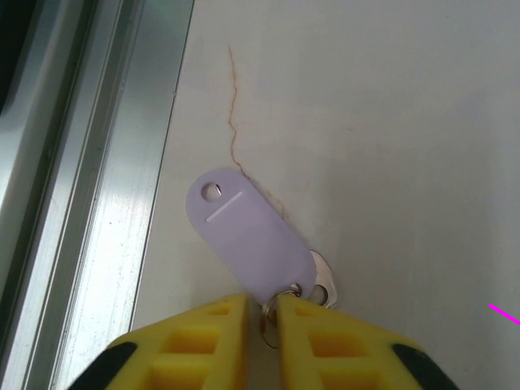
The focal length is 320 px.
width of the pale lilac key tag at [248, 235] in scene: 2.2 cm
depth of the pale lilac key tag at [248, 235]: 10.2 cm
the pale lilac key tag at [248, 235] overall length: 4.5 cm
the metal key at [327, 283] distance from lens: 10.1 cm
